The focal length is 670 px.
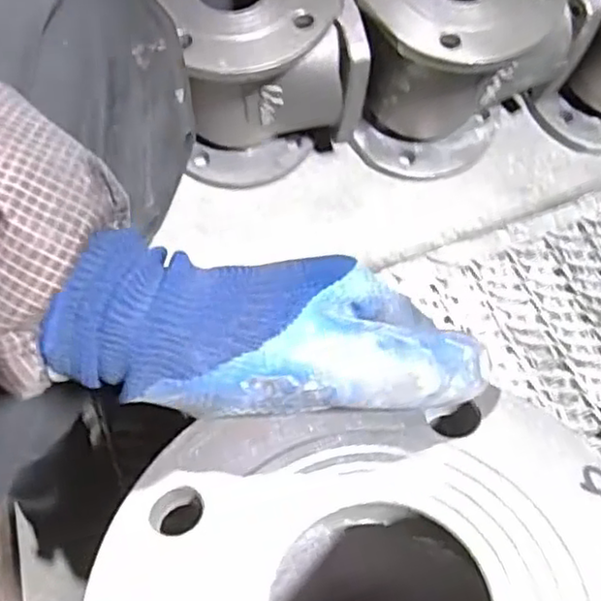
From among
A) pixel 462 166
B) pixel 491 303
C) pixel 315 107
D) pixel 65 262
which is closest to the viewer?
pixel 65 262

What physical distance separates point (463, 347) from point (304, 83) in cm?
43.5

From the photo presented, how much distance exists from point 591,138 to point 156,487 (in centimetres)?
66.7

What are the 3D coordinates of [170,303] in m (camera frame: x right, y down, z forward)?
(-0.043, 0.001, 0.218)

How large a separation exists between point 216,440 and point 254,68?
0.380 m

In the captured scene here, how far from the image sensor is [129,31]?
27.5 cm

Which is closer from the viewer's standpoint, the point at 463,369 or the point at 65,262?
the point at 65,262

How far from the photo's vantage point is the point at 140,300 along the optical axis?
8.46 inches

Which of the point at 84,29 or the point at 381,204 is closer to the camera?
the point at 84,29

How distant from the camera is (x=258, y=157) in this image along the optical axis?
716mm

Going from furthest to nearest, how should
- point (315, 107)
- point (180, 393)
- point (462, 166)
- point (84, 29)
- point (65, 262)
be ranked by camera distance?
point (462, 166)
point (315, 107)
point (84, 29)
point (180, 393)
point (65, 262)

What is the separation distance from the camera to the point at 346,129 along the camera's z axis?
2.206 feet

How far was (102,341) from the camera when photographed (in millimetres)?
215

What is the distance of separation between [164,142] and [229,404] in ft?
0.487

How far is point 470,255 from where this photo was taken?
48.3 centimetres

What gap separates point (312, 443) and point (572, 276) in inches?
12.28

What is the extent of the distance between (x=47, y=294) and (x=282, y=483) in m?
0.101

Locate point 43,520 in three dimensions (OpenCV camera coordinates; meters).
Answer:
(-0.229, 0.196, 0.593)

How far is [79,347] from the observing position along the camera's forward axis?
0.218 metres

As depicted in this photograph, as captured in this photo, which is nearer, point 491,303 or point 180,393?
point 180,393

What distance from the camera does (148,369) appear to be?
215 mm

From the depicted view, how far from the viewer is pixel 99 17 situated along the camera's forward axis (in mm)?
265

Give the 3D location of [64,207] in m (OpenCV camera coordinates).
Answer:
(-0.072, -0.028, 0.200)
